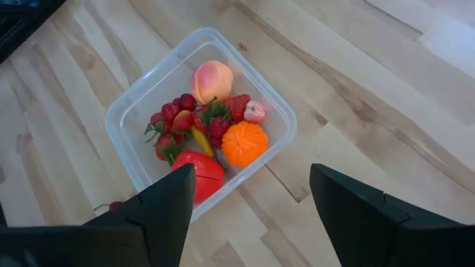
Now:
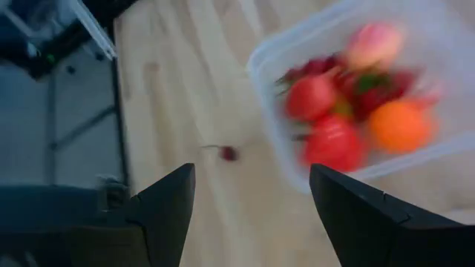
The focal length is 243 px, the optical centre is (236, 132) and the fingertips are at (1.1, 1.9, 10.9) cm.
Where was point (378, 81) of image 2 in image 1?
[220, 111]
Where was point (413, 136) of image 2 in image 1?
[254, 149]
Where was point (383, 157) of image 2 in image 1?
[235, 172]
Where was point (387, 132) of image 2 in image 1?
[235, 152]
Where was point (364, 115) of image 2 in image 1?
[216, 142]
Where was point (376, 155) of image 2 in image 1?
[230, 172]
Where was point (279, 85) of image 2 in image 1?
[147, 132]
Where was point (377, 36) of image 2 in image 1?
[208, 76]
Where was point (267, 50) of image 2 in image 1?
[123, 105]
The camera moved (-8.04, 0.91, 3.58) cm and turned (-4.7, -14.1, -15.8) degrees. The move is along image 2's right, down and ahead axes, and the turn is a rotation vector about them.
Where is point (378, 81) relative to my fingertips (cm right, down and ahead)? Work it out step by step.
Match in image 1: (220, 111)
Lens distortion: small
With the camera's turn undone = (220, 111) rotated by (4.7, 14.1, 15.8) degrees = (289, 95)
Parallax in x = 289 - 378 = -89 px
Pixels from centre = 289 - 236 = 53 px
Depth = (focal length · move right - pixels from centre · move ahead) / parallax = (243 · (-8.04) - 53 · 3.58) / (-89) = (-1953.72 - 189.74) / (-89) = -2143.46 / (-89) = 24.1 cm
Right of the camera ≈ 14.3 cm
Down from the camera ≈ -5.2 cm
From the fingertips = (right, down, depth) - fingertips = (14.3, -5.2, 24.1) - (1.1, 1.9, 10.9) = (13.2, -7.1, 13.2) cm
Would the fingertips close on that exact spot? no
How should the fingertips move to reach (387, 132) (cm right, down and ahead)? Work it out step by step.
Match in image 1: (235, 152)
Lens distortion: small
With the camera's turn undone = (235, 152) rotated by (4.7, 14.1, 15.8) degrees = (292, 140)
Parallax in x = 292 - 387 = -95 px
Pixels from centre = 292 - 236 = 56 px
Depth = (focal length · move right - pixels from centre · move ahead) / parallax = (243 · (-8.04) - 56 · 3.58) / (-95) = (-1953.72 - 200.48) / (-95) = -2154.2 / (-95) = 22.7 cm
Right of the camera ≈ 14.3 cm
Down from the camera ≈ -0.1 cm
From the fingertips = (right, down, depth) - fingertips = (14.3, -0.1, 22.7) - (1.1, 1.9, 10.9) = (13.2, -2.0, 11.8) cm
Would the fingertips close on that exact spot? no
